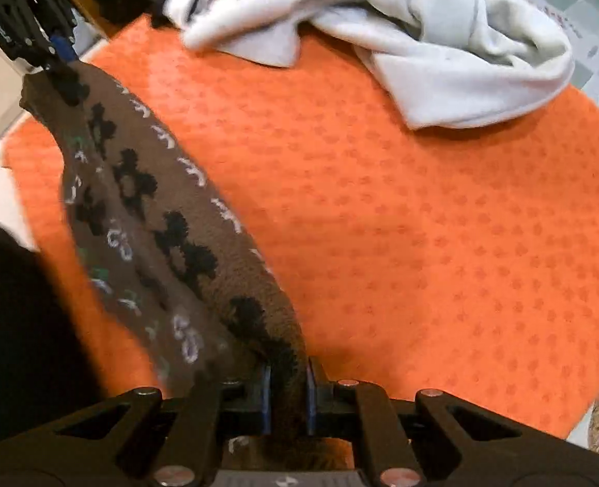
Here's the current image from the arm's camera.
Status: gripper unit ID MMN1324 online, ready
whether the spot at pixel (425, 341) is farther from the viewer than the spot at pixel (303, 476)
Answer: yes
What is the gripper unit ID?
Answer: MMN1324
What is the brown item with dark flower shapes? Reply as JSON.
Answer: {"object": "sock"}
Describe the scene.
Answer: A black gripper holds a brown patterned sock stretched over an orange surface with a small repeating pattern. A second black gripper is at the top left, by the other end of the sock. A crumpled pale cloth lies at the top, and something black is at the left edge.
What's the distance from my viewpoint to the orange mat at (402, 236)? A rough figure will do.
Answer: 0.34 meters
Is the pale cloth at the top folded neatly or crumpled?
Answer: Crumpled
